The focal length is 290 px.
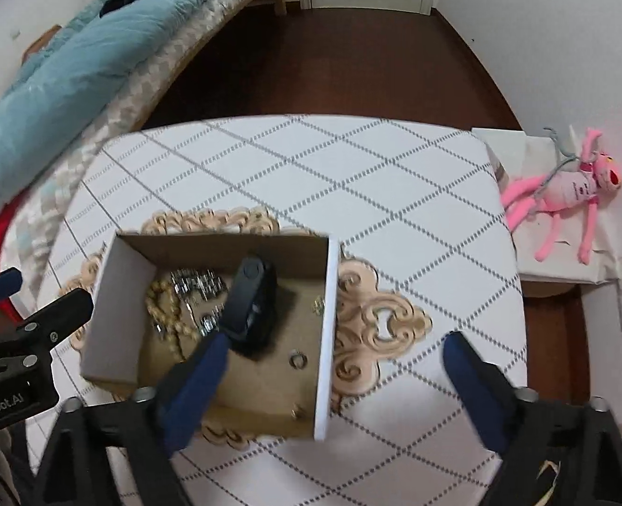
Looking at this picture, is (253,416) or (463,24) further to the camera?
(463,24)

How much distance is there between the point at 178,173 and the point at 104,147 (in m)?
0.202

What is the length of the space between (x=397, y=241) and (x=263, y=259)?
11.6 cm

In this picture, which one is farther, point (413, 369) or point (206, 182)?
point (206, 182)

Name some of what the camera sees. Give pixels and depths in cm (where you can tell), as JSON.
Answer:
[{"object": "pink plush toy", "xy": [566, 198], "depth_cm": 45.9}, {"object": "box", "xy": [327, 339], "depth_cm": 14.7}, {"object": "bracelet", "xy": [167, 310]}]

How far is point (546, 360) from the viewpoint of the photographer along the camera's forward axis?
0.534m

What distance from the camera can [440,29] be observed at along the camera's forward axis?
129.9 cm

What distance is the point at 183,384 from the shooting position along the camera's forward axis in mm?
76

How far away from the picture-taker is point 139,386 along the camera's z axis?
20.7 centimetres

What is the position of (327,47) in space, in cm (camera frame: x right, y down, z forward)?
(6.1, -104.2, 119.7)

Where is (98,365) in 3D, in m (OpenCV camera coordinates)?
(-0.162, 0.083, 0.163)

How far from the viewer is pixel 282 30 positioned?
1.344 m

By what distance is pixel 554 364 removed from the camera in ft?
1.716

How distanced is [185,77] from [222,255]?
1461 mm

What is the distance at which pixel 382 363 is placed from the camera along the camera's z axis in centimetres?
20.3

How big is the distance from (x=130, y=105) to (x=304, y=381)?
569mm

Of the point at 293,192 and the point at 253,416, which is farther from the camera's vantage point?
the point at 293,192

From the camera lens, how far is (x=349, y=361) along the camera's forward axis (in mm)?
207
